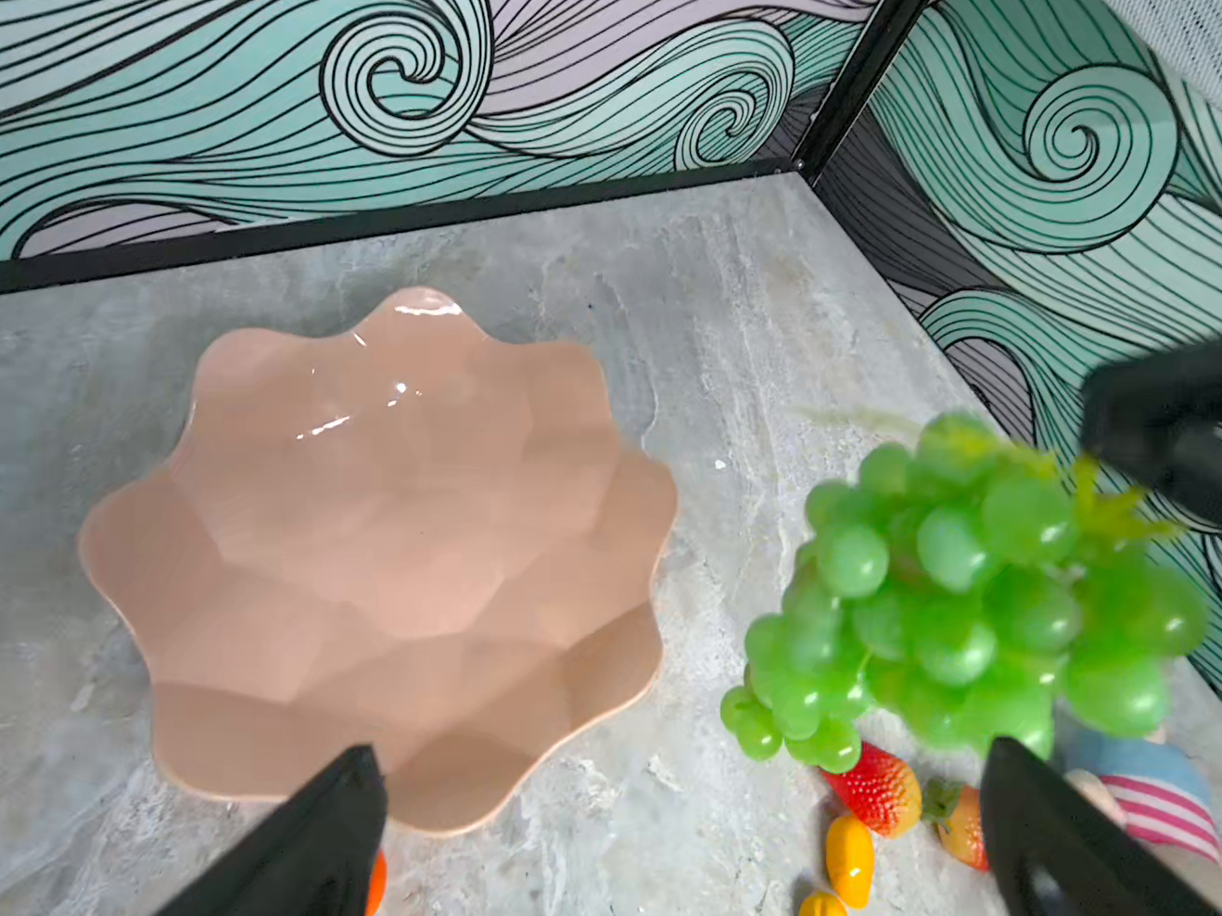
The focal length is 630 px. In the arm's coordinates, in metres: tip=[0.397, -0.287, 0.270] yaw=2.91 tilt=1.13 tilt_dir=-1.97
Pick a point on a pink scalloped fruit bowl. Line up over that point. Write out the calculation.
Pink scalloped fruit bowl: at (374, 565)
Where the gripper would land: (484, 866)
Gap right in the picture ~ -0.081 m
Gap up in the picture ~ 0.126 m
Picture right, in the arm's axes = (cos(yaw), sin(yaw)) = (cos(2.91), sin(2.91)) = (-0.973, 0.230)
Picture up, in the arm's axes = (-sin(yaw), cos(yaw)) = (-0.230, -0.973)
Move = gap right * picture right + gap up * picture up = -0.081 * (-0.973, 0.230) + 0.126 * (-0.230, -0.973) = (0.050, -0.141) m
New position = tip + move = (0.397, -0.287) + (0.050, -0.141) = (0.447, -0.428) m
Distance to move = sqrt(0.050**2 + (-0.141)**2) = 0.150 m
Lined up already (within 0.02 m)? 0.150 >= 0.02, so no
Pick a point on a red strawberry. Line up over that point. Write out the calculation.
Red strawberry: at (880, 788)
Where the gripper would land: (484, 866)
Gap right in the picture ~ 0.208 m
Gap up in the picture ~ 0.035 m
Picture right, in the arm's axes = (cos(yaw), sin(yaw)) = (cos(2.91), sin(2.91)) = (-0.973, 0.230)
Picture up, in the arm's axes = (-sin(yaw), cos(yaw)) = (-0.230, -0.973)
Move = gap right * picture right + gap up * picture up = 0.208 * (-0.973, 0.230) + 0.035 * (-0.230, -0.973) = (-0.210, 0.014) m
New position = tip + move = (0.397, -0.287) + (-0.210, 0.014) = (0.187, -0.273) m
Distance to move = sqrt((-0.210)**2 + 0.014**2) = 0.210 m
Lined up already (within 0.02 m)? 0.210 >= 0.02, so no
